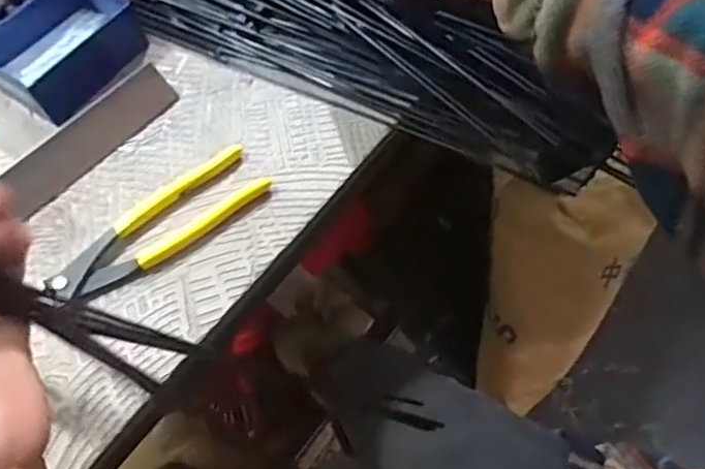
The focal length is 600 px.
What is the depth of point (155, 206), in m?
0.413
